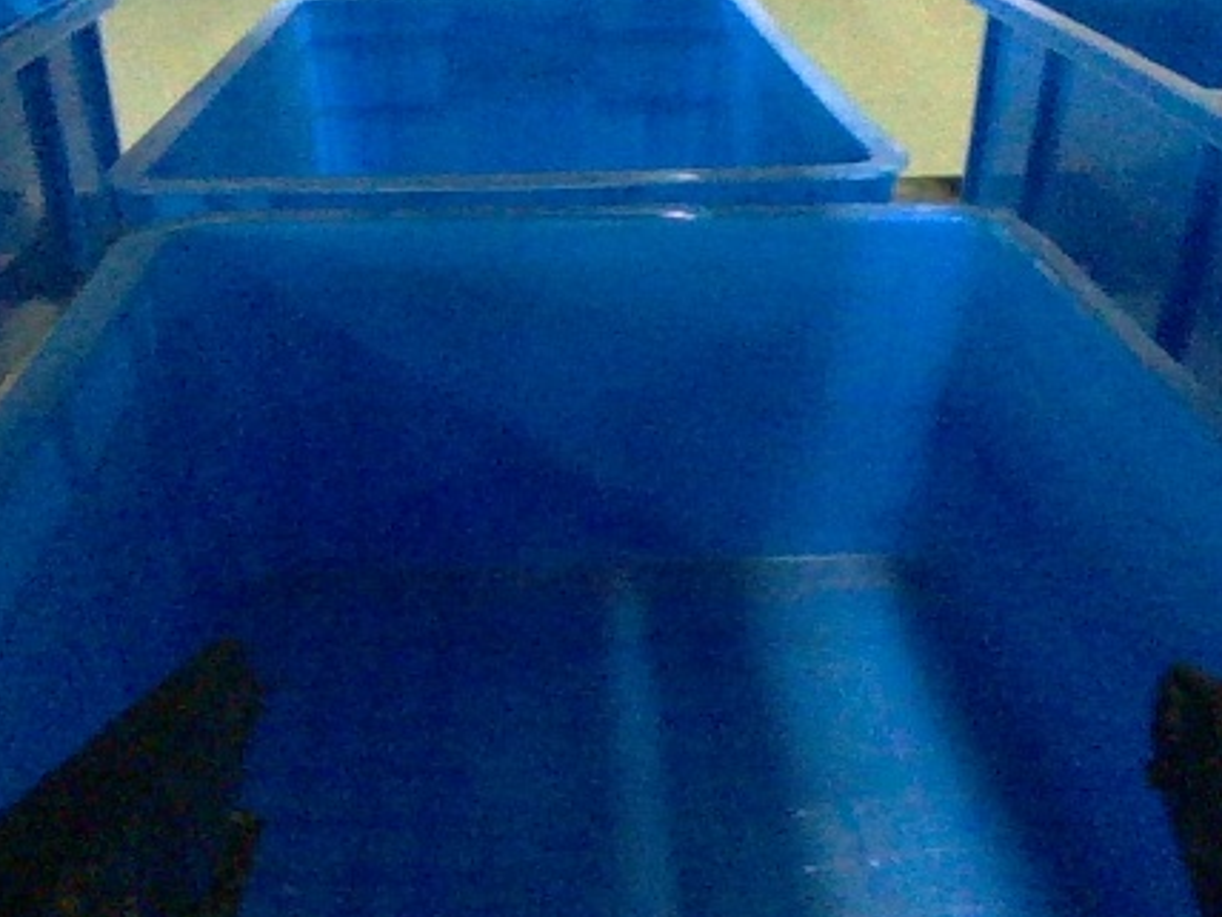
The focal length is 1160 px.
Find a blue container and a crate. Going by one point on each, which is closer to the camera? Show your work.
Blue container: pixel (715, 589), depth ≈ 47.5 cm
Crate: pixel (558, 95), depth ≈ 82.8 cm
Depths: 47.5 < 82.8
Closer to the camera: blue container
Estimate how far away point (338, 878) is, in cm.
35.7
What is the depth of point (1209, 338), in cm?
56.1
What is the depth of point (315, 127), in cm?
81.6
